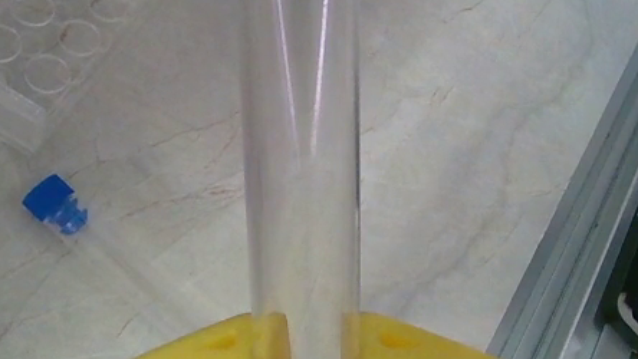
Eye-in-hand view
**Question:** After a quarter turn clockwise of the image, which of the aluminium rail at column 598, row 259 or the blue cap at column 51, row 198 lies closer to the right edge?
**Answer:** the blue cap

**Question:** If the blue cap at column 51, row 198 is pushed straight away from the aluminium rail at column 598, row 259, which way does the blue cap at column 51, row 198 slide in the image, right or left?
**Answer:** left

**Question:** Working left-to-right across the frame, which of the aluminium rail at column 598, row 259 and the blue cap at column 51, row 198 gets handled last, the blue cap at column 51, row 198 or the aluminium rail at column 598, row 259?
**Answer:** the aluminium rail

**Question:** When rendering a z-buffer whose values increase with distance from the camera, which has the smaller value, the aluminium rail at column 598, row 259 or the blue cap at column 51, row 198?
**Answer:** the blue cap

